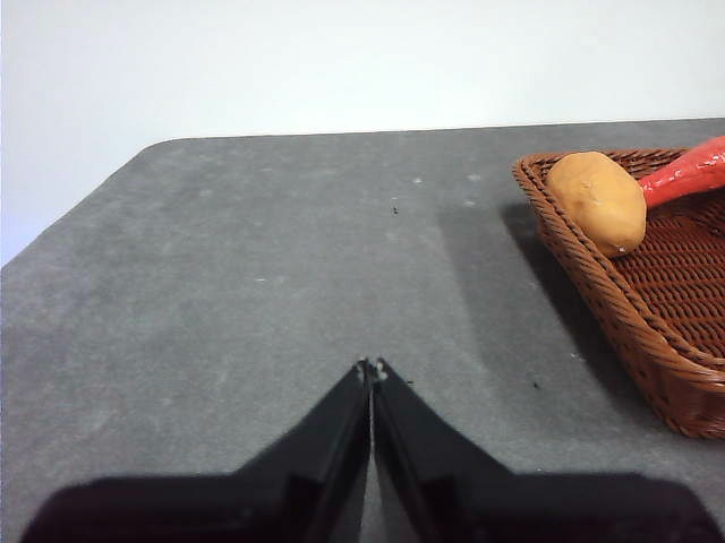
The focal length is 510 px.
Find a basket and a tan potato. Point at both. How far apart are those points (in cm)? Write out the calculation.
Basket: pixel (683, 362), depth ≈ 21.9 cm
Tan potato: pixel (600, 197), depth ≈ 36.4 cm
Offset in the image plane ≈ 9.6 cm
Depth offset = 36.4 - 21.9 = 14.5 cm
Distance = √(offset in the image plane² + depth offset²) = √(9.6² + 14.5²) = 17.4 cm
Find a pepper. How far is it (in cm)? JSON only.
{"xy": [698, 170], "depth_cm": 40.4}
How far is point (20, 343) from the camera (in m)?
0.35
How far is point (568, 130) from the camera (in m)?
0.72
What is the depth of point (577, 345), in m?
0.33
